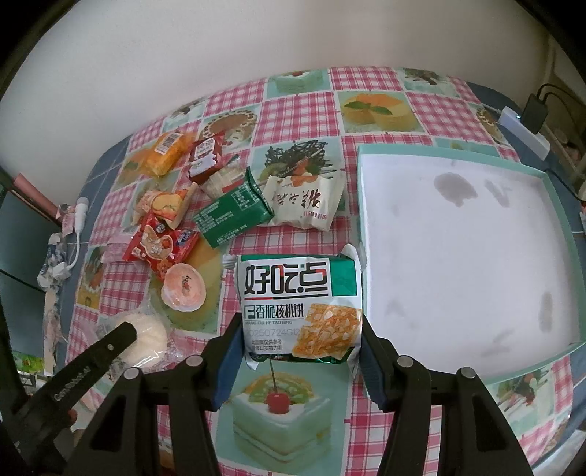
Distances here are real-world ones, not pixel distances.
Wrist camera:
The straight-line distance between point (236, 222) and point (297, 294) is 12.5 centimeters.
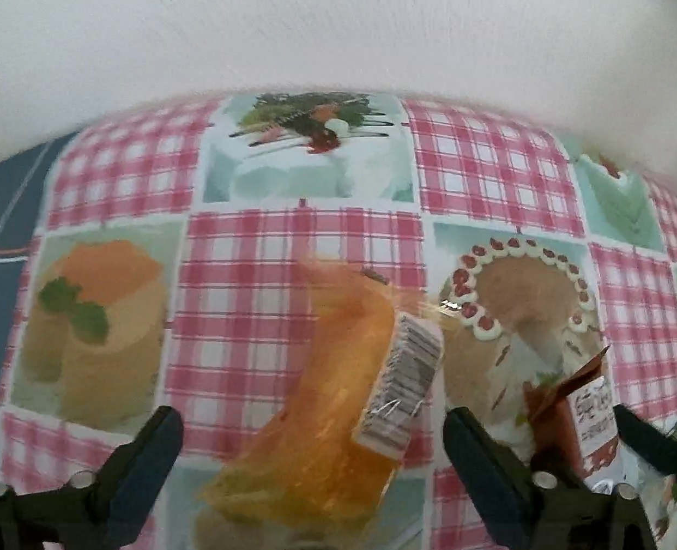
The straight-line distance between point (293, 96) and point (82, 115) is 21.1 centimeters.
